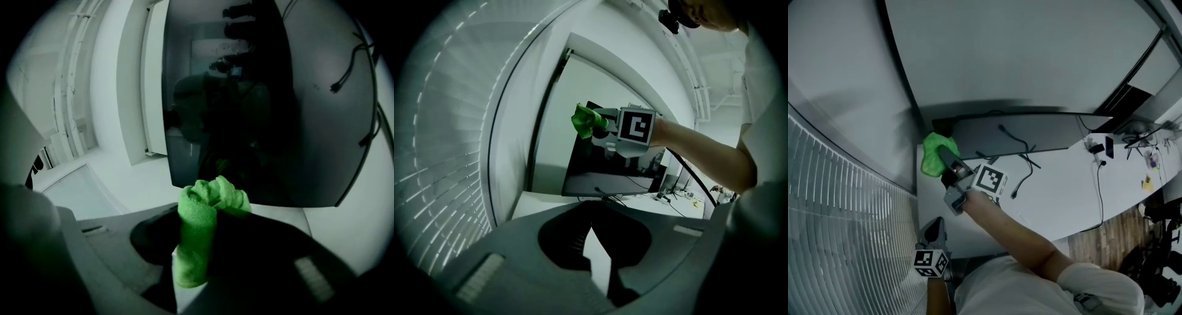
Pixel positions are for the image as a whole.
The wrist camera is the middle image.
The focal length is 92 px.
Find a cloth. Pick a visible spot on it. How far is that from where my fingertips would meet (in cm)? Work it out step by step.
Where the fingertips would meet: at (597, 198), depth: about 11.0 cm
Cloth: at (586, 121), depth: about 20.7 cm
Forward = object depth - fingertip depth = 20.7 - 11.0 = 9.7 cm
Right of the fingertips: about -1.8 cm
Down from the fingertips: about -13.3 cm
Distance = sqrt(forward^2 + right^2 + down^2) = sqrt(9.7^2 + (-1.8)^2 + (-13.3)^2) = 16.6 cm
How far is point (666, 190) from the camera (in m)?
1.045
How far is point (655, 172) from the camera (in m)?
0.584
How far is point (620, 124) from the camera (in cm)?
13.9
